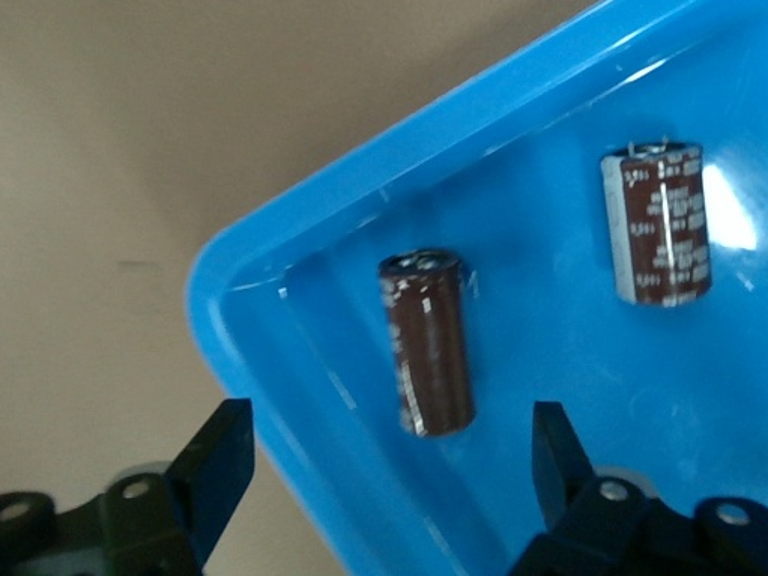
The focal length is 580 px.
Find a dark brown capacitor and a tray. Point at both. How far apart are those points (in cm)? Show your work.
Dark brown capacitor: at (421, 278), depth ≈ 19.3 cm
Tray: at (756, 48), depth ≈ 18.0 cm
Offset in the image plane ≈ 12.7 cm
Depth offset = 19.3 − 18.0 = 1.3 cm
Total distance = √(offset in the image plane² + depth offset²) = √(12.7² + 1.3²) = 12.8 cm
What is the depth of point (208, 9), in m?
0.215
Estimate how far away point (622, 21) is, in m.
0.159
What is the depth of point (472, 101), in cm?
17.2
